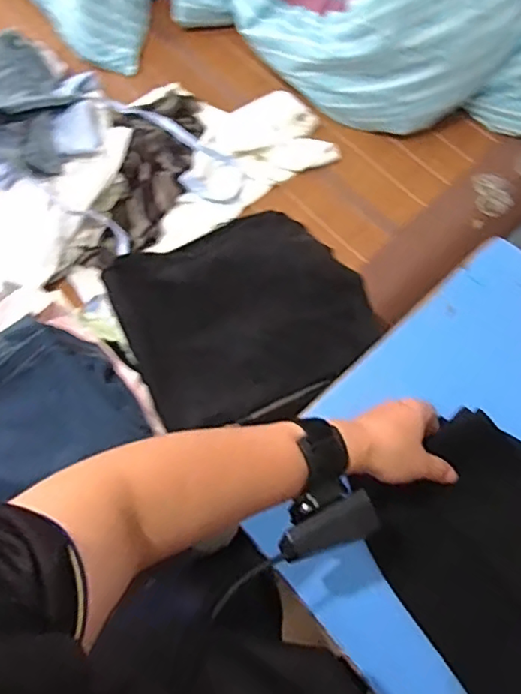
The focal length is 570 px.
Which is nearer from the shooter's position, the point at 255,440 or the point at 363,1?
the point at 255,440

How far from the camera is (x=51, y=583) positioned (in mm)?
254

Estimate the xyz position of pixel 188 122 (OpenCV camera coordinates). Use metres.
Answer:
(-0.141, -0.441, 1.079)

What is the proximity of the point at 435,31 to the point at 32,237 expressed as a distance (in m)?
0.760

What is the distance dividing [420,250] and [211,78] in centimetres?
61.0

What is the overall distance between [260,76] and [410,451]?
3.219 feet

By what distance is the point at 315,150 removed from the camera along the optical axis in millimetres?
1023

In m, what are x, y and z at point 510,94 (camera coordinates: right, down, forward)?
(0.449, -0.452, 0.935)

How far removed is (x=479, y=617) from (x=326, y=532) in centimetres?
17.3

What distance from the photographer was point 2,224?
1.031 metres

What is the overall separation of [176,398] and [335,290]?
0.848ft

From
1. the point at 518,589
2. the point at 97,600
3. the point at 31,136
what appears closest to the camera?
the point at 97,600

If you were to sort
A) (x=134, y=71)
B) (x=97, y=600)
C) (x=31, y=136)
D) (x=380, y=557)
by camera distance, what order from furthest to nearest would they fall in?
(x=134, y=71) → (x=31, y=136) → (x=380, y=557) → (x=97, y=600)

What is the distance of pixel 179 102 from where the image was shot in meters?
1.099

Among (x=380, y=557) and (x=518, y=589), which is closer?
(x=518, y=589)

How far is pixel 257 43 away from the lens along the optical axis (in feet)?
3.360

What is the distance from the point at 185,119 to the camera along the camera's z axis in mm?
1081

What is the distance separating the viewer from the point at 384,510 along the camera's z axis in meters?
0.529

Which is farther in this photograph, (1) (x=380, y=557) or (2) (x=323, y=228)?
(2) (x=323, y=228)

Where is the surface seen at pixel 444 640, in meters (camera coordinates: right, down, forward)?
(0.154, 0.240, 0.489)

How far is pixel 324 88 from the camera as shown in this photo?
98.7 centimetres

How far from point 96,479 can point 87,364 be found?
0.368 meters

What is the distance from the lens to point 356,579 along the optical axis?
527 mm
